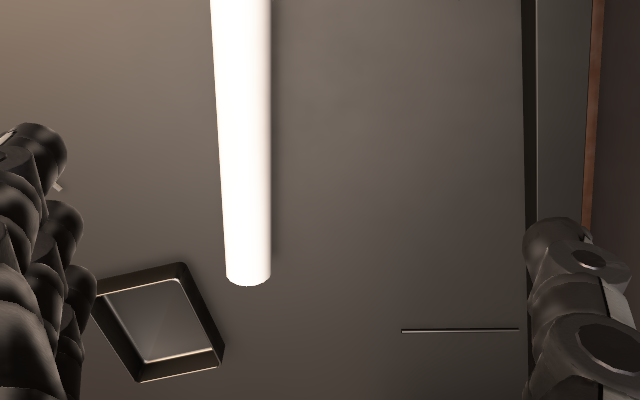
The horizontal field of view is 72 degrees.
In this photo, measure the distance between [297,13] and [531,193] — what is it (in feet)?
1.013

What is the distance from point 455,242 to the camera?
532 millimetres

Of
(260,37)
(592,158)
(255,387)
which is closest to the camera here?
(260,37)

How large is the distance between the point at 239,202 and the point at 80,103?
18.4 centimetres

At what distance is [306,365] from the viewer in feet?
2.042

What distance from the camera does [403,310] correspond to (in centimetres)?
58.1

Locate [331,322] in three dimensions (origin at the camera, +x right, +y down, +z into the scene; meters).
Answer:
(0.015, 0.162, 0.586)

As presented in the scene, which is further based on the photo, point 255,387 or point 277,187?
point 255,387

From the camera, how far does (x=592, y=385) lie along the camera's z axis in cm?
7.7

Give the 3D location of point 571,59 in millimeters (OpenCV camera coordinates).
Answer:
(229, -128, 404)

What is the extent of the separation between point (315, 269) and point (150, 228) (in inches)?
7.82

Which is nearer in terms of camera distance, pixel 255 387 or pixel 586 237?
pixel 586 237

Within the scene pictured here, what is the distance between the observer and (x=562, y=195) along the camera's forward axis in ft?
1.549

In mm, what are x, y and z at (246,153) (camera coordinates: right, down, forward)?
(-68, -43, 412)

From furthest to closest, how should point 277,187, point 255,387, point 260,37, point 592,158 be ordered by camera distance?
point 592,158, point 255,387, point 277,187, point 260,37

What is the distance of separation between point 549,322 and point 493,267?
1.596 ft

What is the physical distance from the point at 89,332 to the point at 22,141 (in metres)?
0.557

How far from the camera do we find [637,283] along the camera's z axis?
1.249 m

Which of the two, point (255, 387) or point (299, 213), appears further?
point (255, 387)

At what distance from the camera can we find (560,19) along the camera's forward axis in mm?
387

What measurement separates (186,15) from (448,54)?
0.811 feet

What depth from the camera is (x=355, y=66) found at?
42.9 centimetres

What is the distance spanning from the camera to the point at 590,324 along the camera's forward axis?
0.295 ft
